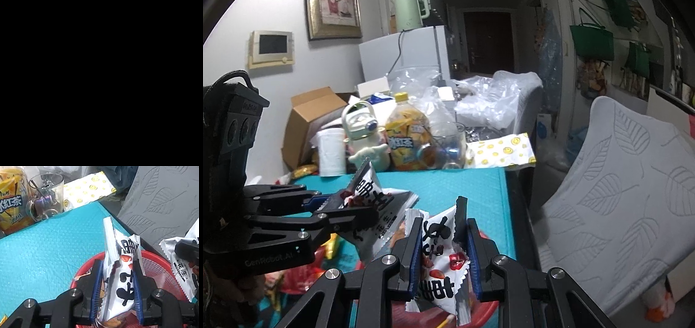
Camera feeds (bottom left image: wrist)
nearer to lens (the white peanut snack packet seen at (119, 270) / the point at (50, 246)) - The white peanut snack packet seen at (119, 270)
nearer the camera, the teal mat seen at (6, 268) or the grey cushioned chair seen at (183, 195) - The teal mat
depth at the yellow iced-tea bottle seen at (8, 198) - 0.255 m
